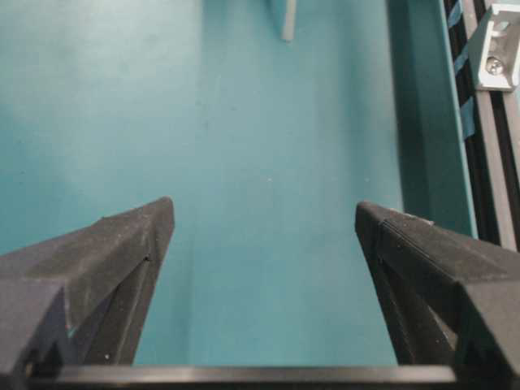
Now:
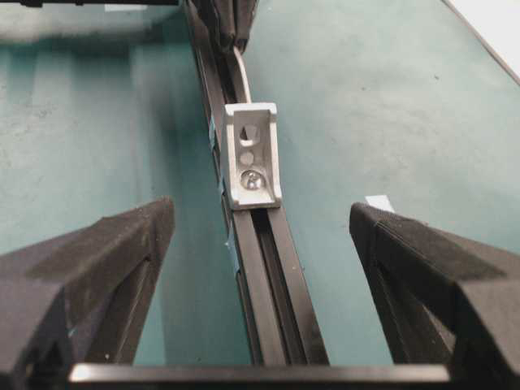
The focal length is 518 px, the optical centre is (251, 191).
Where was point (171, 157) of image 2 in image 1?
[404, 23]
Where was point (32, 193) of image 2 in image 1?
[295, 44]
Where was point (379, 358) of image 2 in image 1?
out of view
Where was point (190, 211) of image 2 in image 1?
[419, 76]
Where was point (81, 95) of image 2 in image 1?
out of view
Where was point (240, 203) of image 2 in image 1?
[484, 85]
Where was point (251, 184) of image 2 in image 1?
[493, 70]
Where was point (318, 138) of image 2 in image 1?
out of view
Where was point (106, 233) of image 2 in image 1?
on the gripper
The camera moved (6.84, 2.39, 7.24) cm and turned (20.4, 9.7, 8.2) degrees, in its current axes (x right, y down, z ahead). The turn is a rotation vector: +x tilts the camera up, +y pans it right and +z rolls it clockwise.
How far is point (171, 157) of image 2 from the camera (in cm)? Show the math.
In image 1: (404, 23)
Lens distortion: small
With the camera's turn undone = (404, 23) rotated by (-20.4, -9.7, -8.2) degrees = (296, 203)
Disparity in x = 296 − 171 = 125 px
Pixels from centre = 296 − 251 = 45 px
Depth = (focal length × move right − pixels from centre × move ahead) ÷ disparity = (518 × 6.84 − 45 × 7.24) ÷ 125 = (3543.12 − 325.8) ÷ 125 = 3217.32 ÷ 125 = 25.7 cm
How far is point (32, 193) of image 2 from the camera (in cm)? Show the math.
In image 1: (295, 44)
Lens distortion: small
With the camera's turn undone = (295, 44) rotated by (-20.4, -9.7, -8.2) degrees = (199, 234)
Disparity in x = 199 − 32 = 167 px
Pixels from centre = 199 − 251 = -52 px
Depth = (focal length × move right − pixels from centre × move ahead) ÷ disparity = (518 × 6.84 − (-52) × 7.24) ÷ 167 = (3543.12 − (-376.48)) ÷ 167 = 3919.6 ÷ 167 = 23.5 cm
